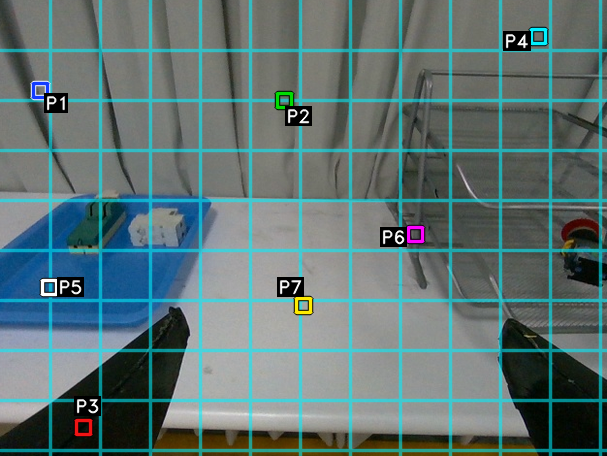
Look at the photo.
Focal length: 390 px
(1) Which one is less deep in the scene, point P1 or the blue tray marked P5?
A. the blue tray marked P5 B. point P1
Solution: A. the blue tray marked P5
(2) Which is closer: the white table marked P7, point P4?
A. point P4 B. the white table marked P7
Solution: B. the white table marked P7
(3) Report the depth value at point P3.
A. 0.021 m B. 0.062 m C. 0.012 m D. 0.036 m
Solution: B. 0.062 m
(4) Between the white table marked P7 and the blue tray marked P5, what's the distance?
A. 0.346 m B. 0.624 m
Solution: A. 0.346 m
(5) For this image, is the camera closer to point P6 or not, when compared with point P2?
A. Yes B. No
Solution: A. Yes
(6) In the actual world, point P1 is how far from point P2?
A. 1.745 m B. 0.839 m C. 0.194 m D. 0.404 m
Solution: D. 0.404 m
